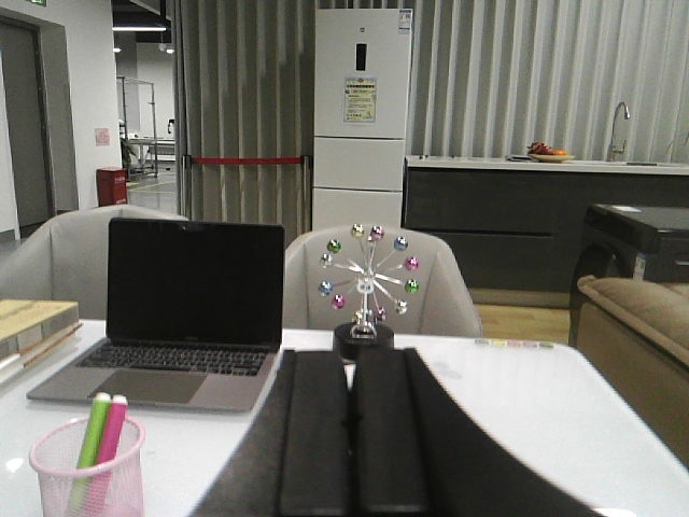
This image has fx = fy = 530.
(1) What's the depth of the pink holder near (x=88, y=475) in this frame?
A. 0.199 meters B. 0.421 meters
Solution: B
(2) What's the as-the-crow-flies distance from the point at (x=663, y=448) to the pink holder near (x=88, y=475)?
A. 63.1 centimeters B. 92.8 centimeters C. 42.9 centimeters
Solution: A
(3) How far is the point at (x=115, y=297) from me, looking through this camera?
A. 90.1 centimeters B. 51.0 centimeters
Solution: A
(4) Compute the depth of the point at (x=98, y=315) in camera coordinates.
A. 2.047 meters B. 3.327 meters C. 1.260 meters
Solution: C
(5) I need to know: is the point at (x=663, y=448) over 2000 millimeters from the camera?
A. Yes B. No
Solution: B
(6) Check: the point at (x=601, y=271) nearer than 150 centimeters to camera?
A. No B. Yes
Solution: A
